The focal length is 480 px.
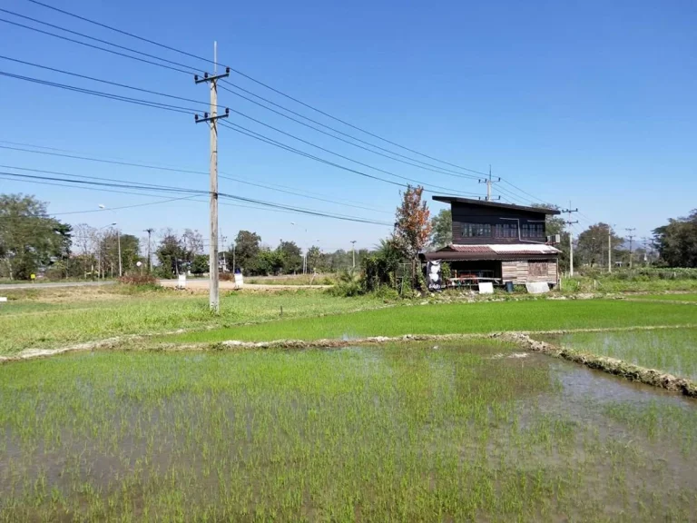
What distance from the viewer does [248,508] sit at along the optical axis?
444 centimetres

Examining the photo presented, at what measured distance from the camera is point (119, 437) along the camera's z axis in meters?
6.50

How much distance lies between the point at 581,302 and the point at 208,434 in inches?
957

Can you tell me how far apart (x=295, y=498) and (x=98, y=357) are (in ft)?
32.7

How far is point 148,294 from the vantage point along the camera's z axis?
117 ft

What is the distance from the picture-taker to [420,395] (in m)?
8.12

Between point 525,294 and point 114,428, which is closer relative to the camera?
point 114,428

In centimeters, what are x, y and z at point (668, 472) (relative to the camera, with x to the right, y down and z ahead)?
(333, 220, 500)

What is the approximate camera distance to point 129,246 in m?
69.3

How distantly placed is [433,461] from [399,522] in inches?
53.3

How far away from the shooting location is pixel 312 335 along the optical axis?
15.6m

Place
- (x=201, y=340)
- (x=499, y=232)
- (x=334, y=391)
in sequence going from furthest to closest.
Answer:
(x=499, y=232) → (x=201, y=340) → (x=334, y=391)

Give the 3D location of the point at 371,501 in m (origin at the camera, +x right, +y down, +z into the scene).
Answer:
(0.22, 2.25, 4.51)

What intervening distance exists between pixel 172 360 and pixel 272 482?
25.8ft

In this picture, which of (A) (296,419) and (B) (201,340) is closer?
(A) (296,419)

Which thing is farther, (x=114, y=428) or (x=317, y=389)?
(x=317, y=389)

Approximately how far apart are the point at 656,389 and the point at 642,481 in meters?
4.50

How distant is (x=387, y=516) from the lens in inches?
166

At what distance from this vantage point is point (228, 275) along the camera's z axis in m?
53.2

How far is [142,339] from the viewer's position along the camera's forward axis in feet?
50.3

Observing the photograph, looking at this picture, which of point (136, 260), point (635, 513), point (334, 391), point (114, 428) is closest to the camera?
point (635, 513)

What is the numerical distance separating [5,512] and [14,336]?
12.8m

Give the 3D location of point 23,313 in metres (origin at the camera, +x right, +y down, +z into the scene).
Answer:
(-14.89, 2.39, 21.98)
